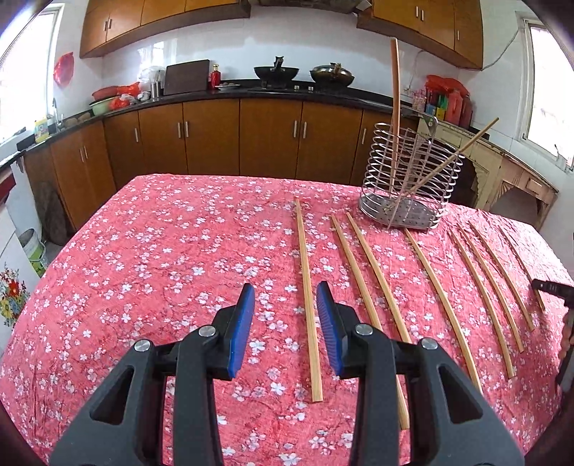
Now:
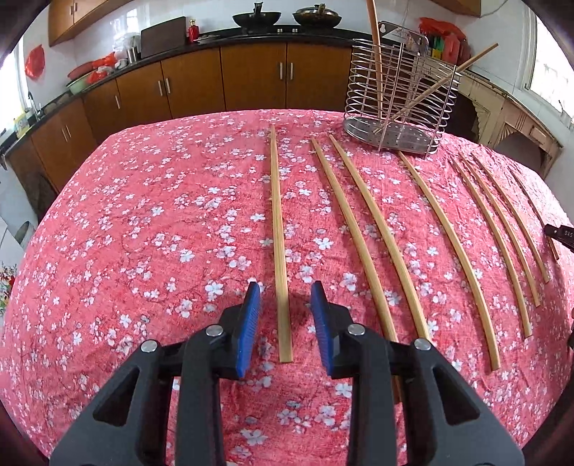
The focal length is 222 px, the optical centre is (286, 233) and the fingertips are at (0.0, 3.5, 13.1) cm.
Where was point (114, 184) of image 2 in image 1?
[148, 232]
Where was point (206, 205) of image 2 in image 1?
[245, 273]
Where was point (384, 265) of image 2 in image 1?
[390, 329]
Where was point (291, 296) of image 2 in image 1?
[319, 353]
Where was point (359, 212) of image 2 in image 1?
[371, 286]
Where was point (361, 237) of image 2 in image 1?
[372, 307]
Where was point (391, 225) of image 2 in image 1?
[397, 297]
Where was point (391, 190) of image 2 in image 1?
[398, 266]
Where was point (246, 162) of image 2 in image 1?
[277, 235]
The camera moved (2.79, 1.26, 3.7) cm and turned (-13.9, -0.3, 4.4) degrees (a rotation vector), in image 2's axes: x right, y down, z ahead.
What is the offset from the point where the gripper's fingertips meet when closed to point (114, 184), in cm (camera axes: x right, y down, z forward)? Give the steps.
Match in image 1: (148, 232)
Lens distortion: too large to triangulate
Depth ≈ 19.4 cm
Right of the camera ≈ -19.9 cm
Down from the camera ≈ -5.7 cm
Offset = (right, down, depth) - fingertips = (-19.9, -5.7, 19.4) - (0.0, 3.5, 13.1) = (-19.9, -9.2, 6.3) cm
Between the fingers? no
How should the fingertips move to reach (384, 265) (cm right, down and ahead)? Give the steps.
Match in image 1: (390, 329)
Lens distortion: too large to triangulate
Depth ≈ 13.7 cm
Right of the camera ≈ 6.5 cm
Down from the camera ≈ 2.2 cm
Offset = (right, down, depth) - fingertips = (6.5, 2.2, 13.7) - (0.0, 3.5, 13.1) = (6.5, -1.3, 0.6) cm
Between the fingers? no
